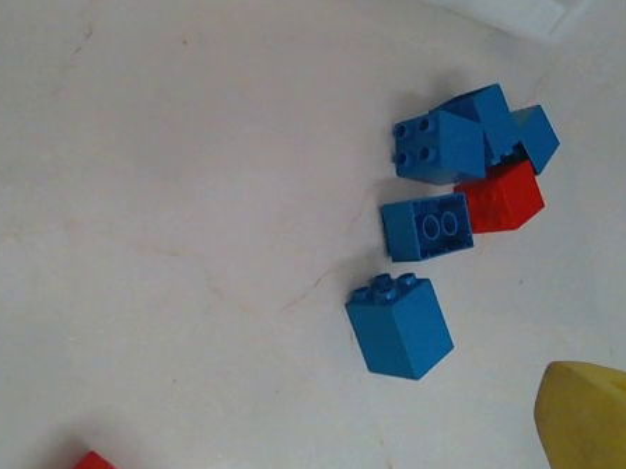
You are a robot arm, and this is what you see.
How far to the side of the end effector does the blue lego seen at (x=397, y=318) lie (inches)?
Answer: Right by 2.6 in
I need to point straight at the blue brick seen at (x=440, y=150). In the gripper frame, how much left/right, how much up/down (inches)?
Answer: Right by 3.8 in, down by 1.4 in
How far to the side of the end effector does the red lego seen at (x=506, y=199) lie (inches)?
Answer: Right by 5.7 in
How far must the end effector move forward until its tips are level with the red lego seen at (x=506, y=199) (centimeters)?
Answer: 21.5 cm
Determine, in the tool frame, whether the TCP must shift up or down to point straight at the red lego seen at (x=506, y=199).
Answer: Down
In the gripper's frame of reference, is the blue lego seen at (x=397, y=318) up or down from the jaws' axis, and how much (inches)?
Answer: Down by 3.6 in
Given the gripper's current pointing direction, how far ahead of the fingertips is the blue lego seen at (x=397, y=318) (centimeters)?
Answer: 13.4 cm
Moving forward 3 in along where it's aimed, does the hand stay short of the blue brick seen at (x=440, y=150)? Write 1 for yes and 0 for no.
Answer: 1
